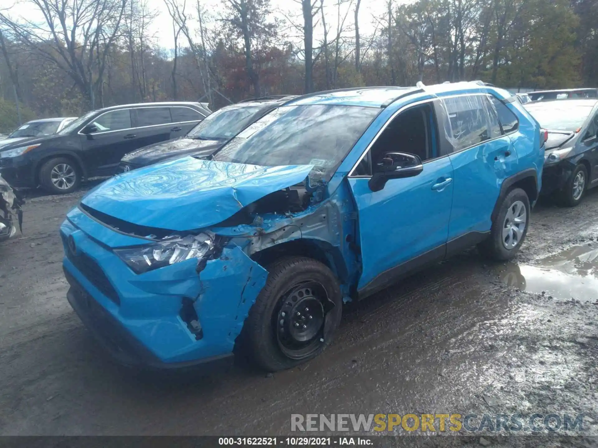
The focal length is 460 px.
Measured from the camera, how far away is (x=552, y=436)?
105 inches

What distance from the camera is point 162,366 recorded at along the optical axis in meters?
2.70

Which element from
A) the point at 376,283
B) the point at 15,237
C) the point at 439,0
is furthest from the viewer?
the point at 439,0

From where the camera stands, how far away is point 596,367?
10.7ft

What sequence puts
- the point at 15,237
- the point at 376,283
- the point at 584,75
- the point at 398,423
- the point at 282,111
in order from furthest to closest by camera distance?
the point at 584,75 → the point at 15,237 → the point at 282,111 → the point at 376,283 → the point at 398,423

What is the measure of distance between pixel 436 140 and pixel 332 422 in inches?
101

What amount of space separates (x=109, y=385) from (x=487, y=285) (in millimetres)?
3600

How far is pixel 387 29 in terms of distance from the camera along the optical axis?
28.8 m

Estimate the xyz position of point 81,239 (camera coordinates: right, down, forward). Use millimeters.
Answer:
(-1471, 106, 3119)

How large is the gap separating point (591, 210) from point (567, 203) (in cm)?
36

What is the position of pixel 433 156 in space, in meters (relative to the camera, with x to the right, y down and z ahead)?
(1.19, -0.60, 4.08)

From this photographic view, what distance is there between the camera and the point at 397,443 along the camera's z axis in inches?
104

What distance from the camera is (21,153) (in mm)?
9711

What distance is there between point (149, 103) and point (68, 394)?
28.5ft

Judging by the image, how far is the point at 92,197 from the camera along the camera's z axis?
3.50 meters

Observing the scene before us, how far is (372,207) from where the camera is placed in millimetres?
3465

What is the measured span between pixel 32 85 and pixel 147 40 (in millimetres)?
11944

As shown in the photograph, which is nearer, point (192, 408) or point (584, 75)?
point (192, 408)

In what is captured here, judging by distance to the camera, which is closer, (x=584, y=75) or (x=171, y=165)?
(x=171, y=165)

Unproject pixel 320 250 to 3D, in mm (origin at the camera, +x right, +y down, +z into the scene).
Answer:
(155, 194, 3359)

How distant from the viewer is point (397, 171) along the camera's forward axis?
339cm

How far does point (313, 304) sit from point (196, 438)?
1.15 metres
